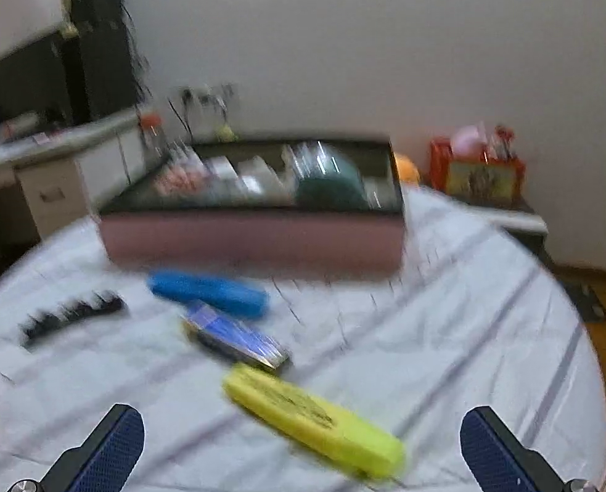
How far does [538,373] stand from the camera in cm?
18.9

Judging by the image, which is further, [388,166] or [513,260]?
[388,166]

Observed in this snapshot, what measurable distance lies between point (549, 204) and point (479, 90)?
1.863 feet

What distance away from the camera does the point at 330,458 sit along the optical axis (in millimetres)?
157

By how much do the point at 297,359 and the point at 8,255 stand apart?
252.7 centimetres

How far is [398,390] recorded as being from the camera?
0.19 metres

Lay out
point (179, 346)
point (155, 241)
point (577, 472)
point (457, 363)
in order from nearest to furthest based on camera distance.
1. point (577, 472)
2. point (457, 363)
3. point (179, 346)
4. point (155, 241)

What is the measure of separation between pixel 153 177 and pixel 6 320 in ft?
0.76

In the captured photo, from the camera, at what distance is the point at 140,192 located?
39.1cm

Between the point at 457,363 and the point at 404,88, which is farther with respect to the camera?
the point at 404,88

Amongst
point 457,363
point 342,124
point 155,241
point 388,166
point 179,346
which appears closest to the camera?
point 457,363

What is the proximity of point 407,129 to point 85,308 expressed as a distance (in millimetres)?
1314

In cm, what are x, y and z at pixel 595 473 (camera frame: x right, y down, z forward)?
(15.4, 11.0, 12.6)

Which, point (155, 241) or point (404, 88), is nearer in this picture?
point (155, 241)

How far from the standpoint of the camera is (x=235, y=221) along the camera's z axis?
0.985 ft

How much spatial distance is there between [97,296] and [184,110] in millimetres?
1298

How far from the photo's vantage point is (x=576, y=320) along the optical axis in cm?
23.2

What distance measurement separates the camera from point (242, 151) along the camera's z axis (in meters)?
0.50

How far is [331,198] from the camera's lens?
1.049ft

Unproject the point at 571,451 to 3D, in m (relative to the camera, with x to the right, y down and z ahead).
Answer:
(0.142, 0.100, 0.139)

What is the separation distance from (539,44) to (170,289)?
1.51m

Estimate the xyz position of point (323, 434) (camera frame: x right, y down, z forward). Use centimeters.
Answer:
(1.0, 8.5, 15.8)

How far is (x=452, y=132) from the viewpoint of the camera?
51.81 inches
